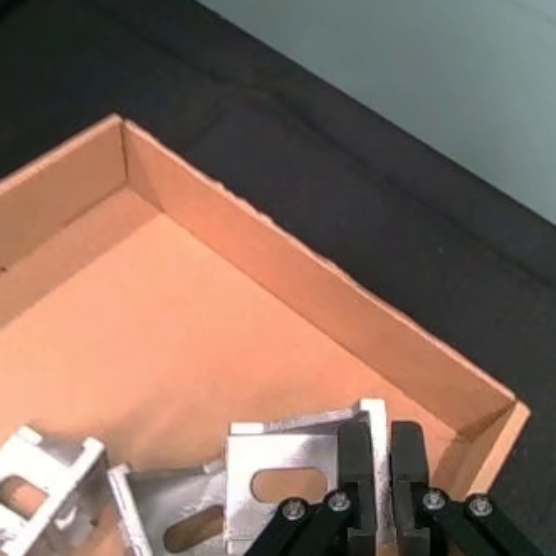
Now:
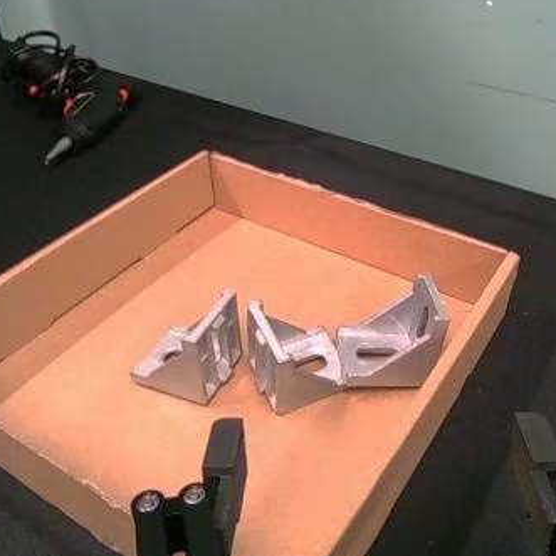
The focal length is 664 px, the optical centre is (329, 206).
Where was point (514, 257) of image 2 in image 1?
[524, 412]
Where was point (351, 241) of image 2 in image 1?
[303, 297]
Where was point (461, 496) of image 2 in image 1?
out of view
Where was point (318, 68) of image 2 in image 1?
out of view
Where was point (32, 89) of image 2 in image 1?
out of view
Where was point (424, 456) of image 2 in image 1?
out of view
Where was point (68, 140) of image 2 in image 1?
out of view
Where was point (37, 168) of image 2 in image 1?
out of view
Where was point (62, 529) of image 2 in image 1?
out of view
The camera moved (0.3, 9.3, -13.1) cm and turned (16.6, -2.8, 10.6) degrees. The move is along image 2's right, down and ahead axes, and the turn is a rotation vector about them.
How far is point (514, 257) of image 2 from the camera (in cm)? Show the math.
Same point in image 1: (524, 412)
Lens distortion: small
Corrected for the turn = (524, 412) rotated by (-16.6, 2.8, -10.6) degrees = (650, 604)
Shift in y = 604 - 257 = 347 px
Pixels from centre = 604 - 206 = 398 px
Depth = (focal length * move down - pixels from centre * move ahead) / shift = (664 * 9.3 - 398 * (-13.1)) / 347 = (6175.2 - (-5213.8)) / 347 = 11389 / 347 = 32.8 cm
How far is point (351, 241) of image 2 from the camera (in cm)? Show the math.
Same point in image 1: (303, 297)
Lens distortion: small
Corrected for the turn = (303, 297) rotated by (-16.6, 2.8, -10.6) degrees = (372, 507)
Shift in y = 507 - 241 = 266 px
Pixels from centre = 507 - 206 = 301 px
Depth = (focal length * move down - pixels from centre * move ahead) / shift = (664 * 9.3 - 301 * (-13.1)) / 266 = (6175.2 - (-3943.1)) / 266 = 10118.3 / 266 = 38.0 cm
